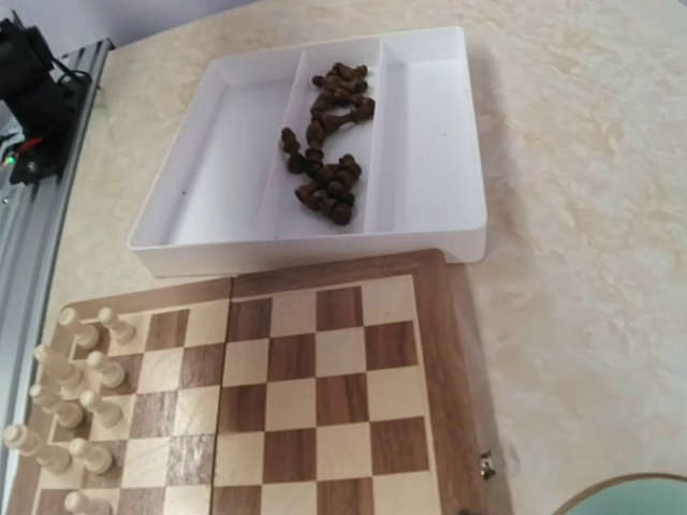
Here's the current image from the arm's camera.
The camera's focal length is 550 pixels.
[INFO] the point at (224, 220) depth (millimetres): 448
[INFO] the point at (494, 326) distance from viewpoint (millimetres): 340
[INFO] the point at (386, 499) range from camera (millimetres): 263
